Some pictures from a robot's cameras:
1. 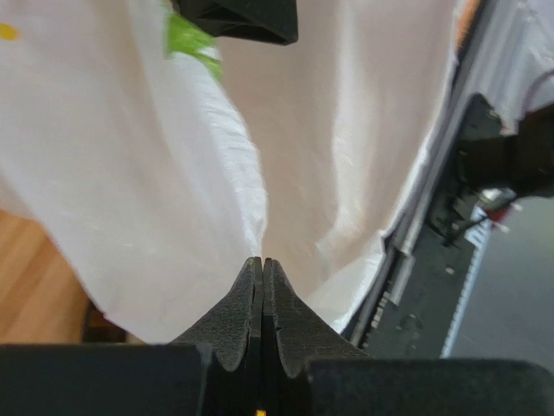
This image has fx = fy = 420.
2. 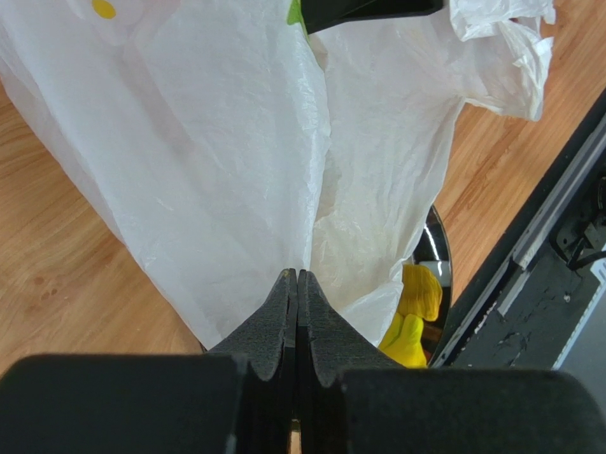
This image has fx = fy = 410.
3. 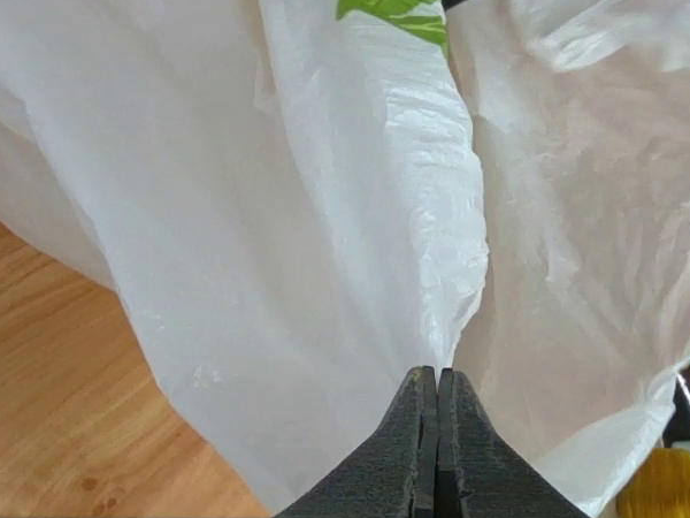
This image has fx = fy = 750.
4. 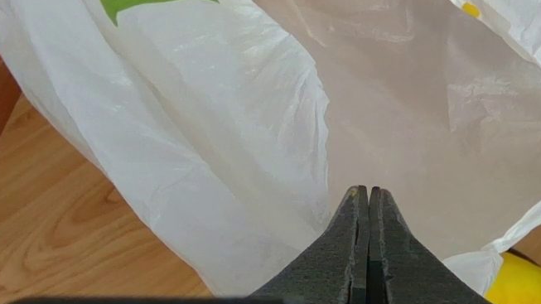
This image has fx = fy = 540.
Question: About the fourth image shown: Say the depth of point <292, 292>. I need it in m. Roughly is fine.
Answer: about 0.08 meters

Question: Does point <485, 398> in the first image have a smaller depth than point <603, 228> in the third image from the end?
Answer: yes

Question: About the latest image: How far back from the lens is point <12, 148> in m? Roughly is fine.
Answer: about 0.35 meters

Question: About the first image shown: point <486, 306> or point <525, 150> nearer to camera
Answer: point <525, 150>

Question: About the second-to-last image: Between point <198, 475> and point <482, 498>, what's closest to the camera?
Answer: point <482, 498>

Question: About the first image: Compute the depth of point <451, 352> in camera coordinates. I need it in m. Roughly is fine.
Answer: about 0.50 meters

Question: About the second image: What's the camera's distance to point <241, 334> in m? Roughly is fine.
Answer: about 0.09 meters

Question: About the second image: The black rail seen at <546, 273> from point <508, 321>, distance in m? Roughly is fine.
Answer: about 0.07 meters

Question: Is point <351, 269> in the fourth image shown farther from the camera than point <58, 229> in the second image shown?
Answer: no

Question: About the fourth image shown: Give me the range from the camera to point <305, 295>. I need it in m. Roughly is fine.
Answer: about 0.08 meters

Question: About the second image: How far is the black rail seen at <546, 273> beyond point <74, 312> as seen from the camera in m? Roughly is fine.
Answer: about 0.18 meters

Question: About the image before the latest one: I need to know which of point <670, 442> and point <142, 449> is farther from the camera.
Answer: point <670, 442>

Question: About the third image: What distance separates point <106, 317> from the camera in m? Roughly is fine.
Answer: about 0.31 meters

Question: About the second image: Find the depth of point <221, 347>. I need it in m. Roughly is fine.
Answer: about 0.08 meters

